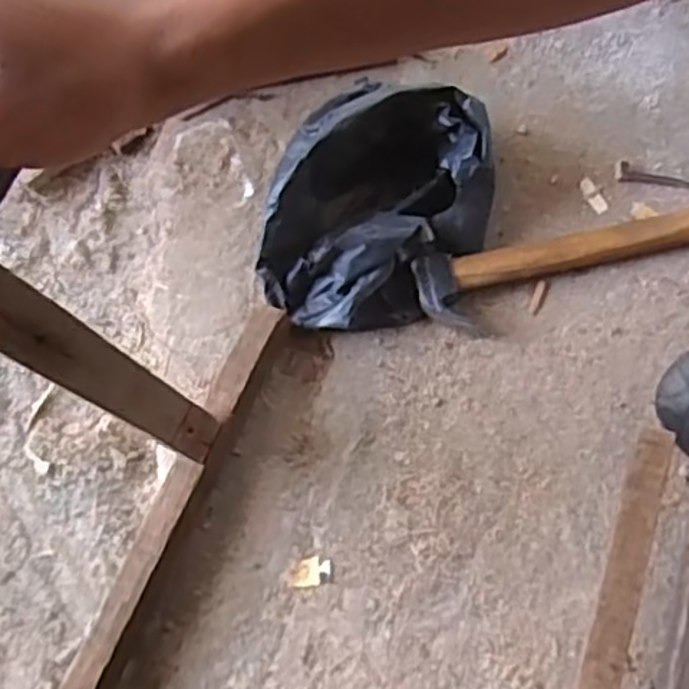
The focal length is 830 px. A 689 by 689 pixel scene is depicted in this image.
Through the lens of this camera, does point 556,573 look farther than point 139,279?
No

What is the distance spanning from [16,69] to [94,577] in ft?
1.37

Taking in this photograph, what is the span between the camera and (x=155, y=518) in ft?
1.84

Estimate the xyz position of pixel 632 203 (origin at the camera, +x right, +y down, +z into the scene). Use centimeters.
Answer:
(22.5, -11.1, 63.0)

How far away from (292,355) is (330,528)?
0.404ft

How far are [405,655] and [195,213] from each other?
1.135 feet

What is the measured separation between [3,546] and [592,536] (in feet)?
1.29

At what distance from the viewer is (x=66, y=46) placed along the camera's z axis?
0.831ft

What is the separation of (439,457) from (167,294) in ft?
0.77

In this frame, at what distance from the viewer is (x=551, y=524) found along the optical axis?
57.8 cm

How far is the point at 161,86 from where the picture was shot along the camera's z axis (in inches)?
10.76

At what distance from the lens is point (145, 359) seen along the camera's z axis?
2.036ft

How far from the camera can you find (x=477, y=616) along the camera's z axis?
56.4 cm

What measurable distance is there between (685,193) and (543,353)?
6.95 inches

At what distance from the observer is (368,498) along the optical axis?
0.59 m

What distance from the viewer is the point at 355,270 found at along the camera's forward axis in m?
0.58

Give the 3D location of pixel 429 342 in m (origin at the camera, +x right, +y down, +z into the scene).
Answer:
(0.063, -0.004, 0.615)

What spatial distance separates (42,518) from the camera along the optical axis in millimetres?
602

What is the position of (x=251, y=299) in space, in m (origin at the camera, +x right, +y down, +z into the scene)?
(-0.069, -0.037, 0.630)
